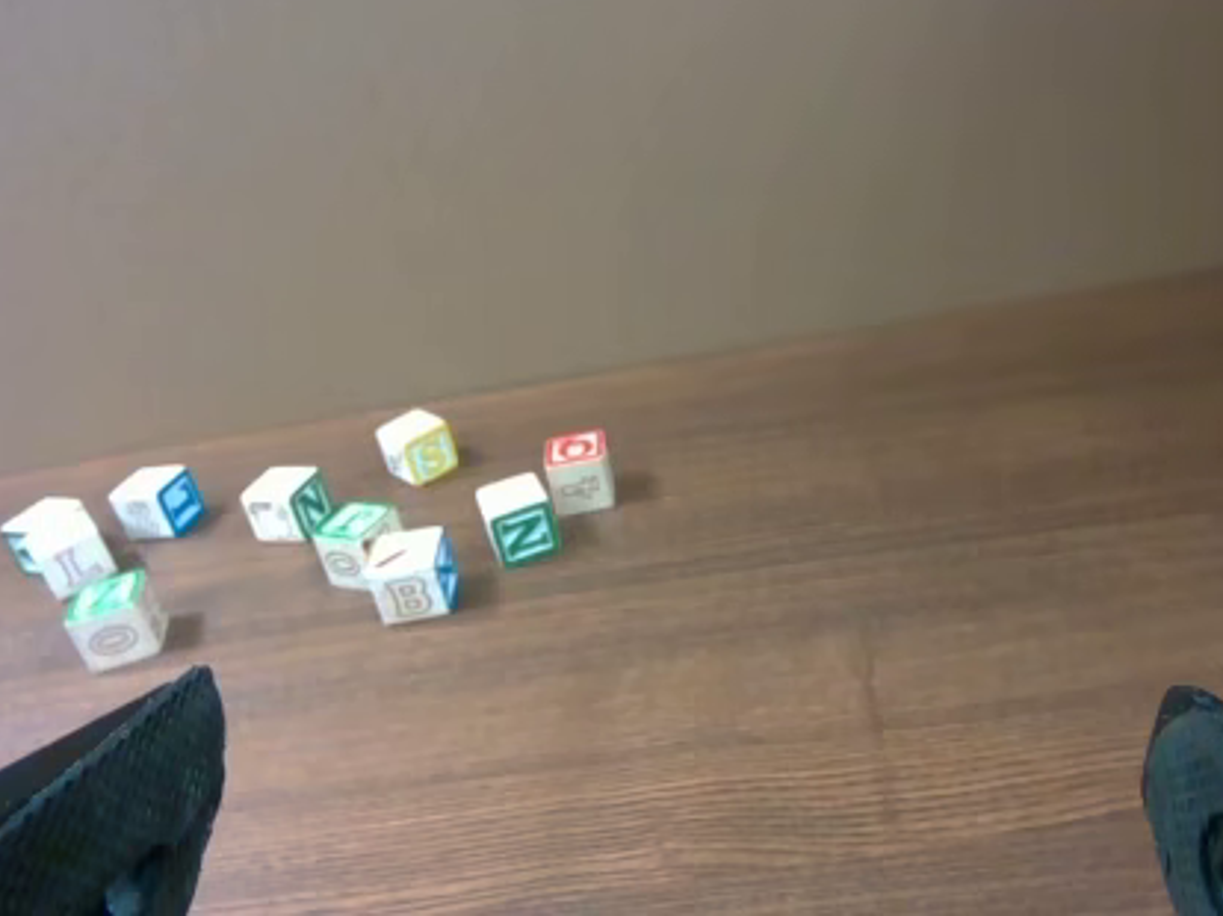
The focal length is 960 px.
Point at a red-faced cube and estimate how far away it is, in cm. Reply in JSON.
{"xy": [580, 471], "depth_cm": 47.7}
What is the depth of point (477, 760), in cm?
34.6
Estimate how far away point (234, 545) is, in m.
0.514
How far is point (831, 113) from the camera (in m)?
0.573
